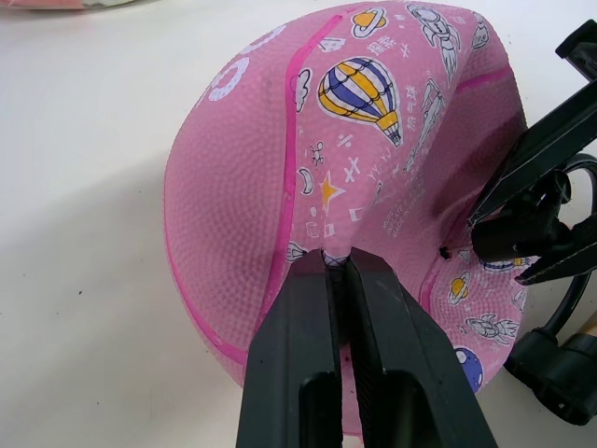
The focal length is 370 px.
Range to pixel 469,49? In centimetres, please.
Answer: 11.7 centimetres.
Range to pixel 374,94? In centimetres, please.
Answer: 8.9 centimetres.
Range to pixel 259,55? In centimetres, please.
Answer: 11.0 centimetres.
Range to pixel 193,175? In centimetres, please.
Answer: 11.1 centimetres.
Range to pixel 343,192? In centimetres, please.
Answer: 8.6 centimetres.
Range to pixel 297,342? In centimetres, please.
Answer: 6.2 centimetres.
